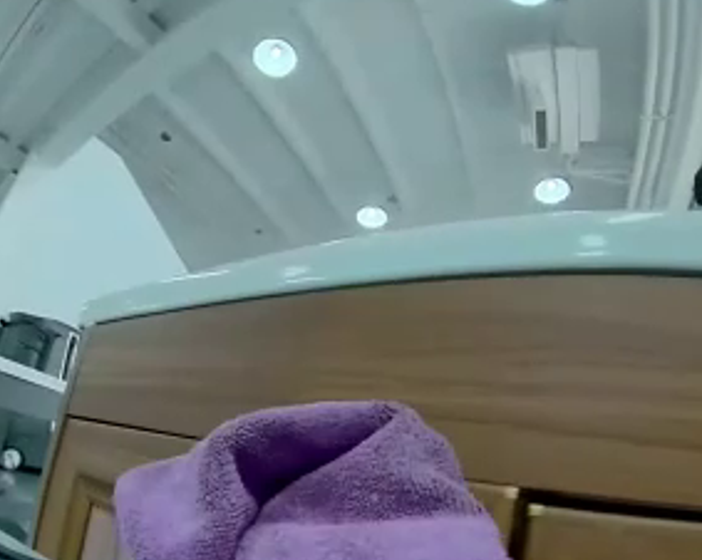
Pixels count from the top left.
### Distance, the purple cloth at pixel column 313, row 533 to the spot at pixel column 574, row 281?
My estimate is 11.6 cm.

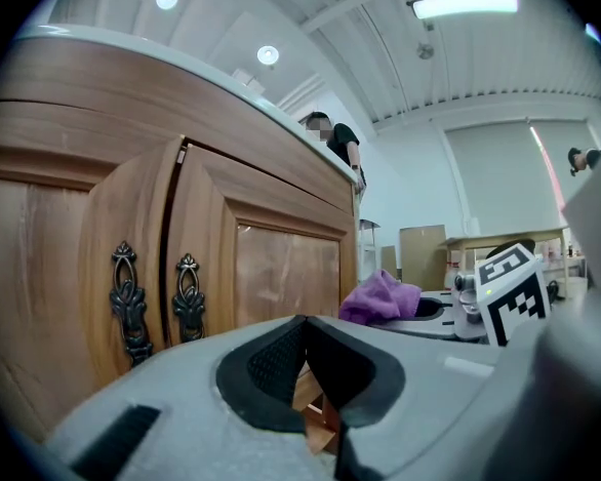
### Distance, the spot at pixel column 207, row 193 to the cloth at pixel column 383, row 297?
My estimate is 19.8 cm.

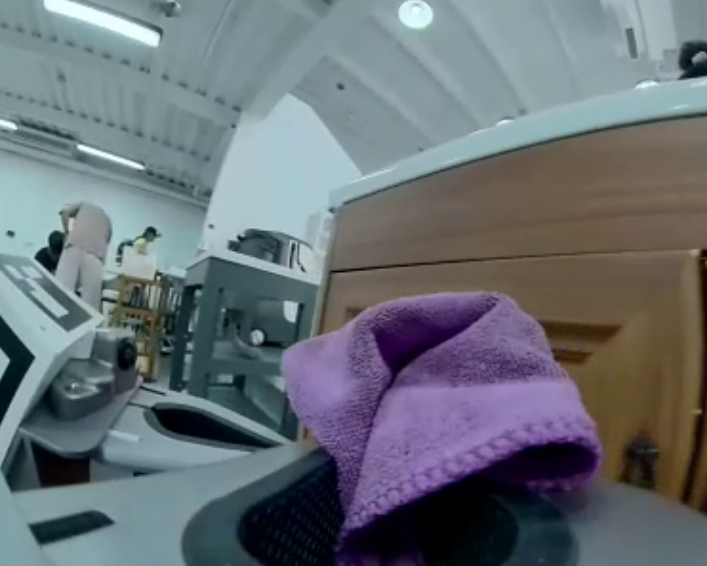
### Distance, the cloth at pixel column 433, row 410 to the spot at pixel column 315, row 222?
My estimate is 409.9 cm.

